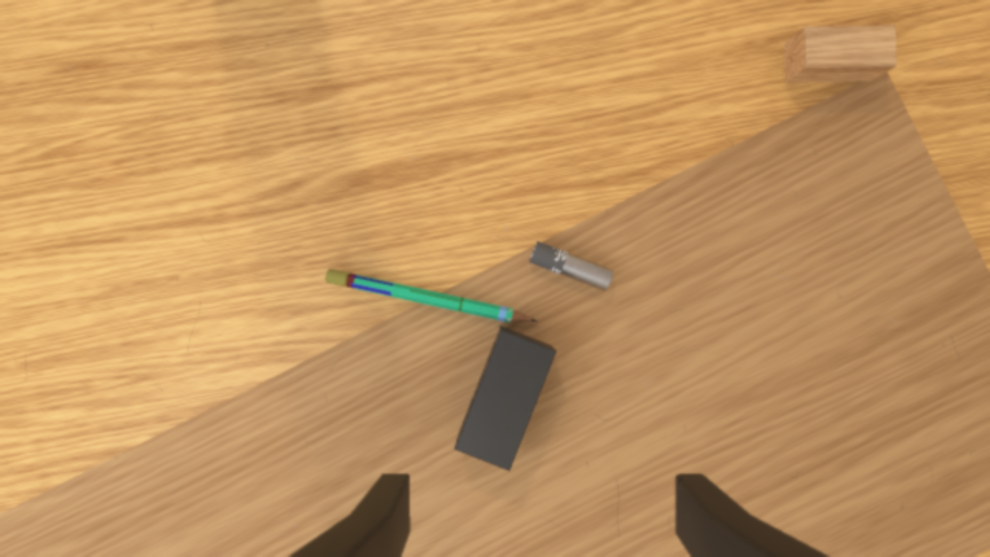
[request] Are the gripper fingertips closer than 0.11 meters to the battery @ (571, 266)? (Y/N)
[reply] N
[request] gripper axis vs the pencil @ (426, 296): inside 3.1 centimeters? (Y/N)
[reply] N
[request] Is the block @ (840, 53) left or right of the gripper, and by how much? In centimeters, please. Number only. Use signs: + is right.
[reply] 18.7
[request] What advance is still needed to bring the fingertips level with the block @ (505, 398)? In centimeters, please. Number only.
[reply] 18.9
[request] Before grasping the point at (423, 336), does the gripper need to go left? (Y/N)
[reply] Y
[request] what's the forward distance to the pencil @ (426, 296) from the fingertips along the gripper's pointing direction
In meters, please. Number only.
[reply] 0.218
